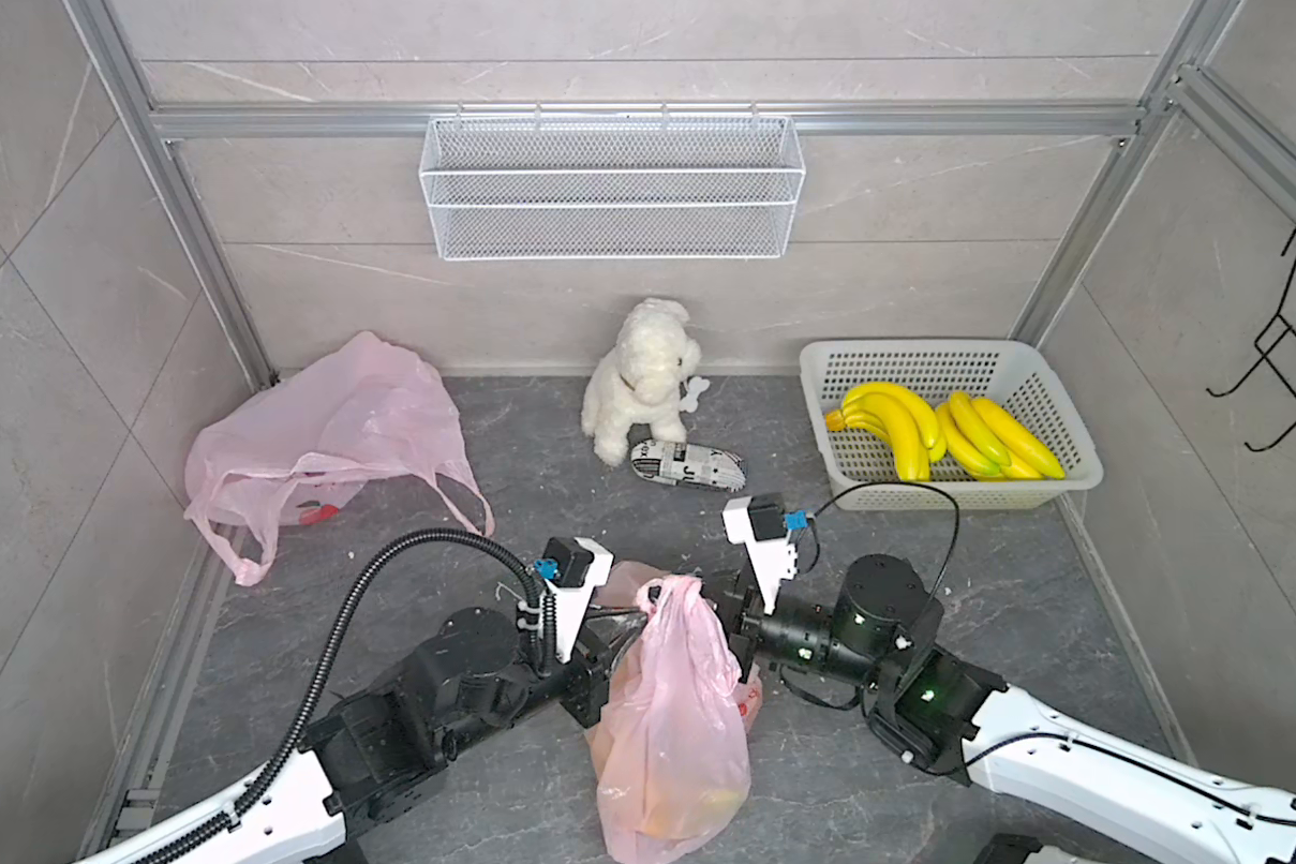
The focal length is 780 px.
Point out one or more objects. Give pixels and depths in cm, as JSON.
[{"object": "plain pink plastic bag", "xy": [296, 444], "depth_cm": 102.5}, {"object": "white plush toy dog", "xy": [640, 381], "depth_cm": 99.4}]
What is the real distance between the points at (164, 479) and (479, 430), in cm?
42.1
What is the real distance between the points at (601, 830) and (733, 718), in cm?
17.6
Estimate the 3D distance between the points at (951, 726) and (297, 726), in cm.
45.7
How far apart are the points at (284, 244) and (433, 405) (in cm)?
30.4
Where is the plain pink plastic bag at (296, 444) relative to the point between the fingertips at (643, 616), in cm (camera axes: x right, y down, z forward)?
-43.6, -15.2, 32.9
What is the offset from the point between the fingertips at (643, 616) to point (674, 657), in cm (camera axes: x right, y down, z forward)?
2.4, 2.7, -3.4
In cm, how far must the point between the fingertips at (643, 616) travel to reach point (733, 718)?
12.1
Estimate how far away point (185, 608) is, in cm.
103.3
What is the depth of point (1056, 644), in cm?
94.3
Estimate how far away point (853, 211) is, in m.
1.057
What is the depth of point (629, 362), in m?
0.997
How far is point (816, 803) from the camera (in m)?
0.829
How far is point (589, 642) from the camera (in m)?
0.619
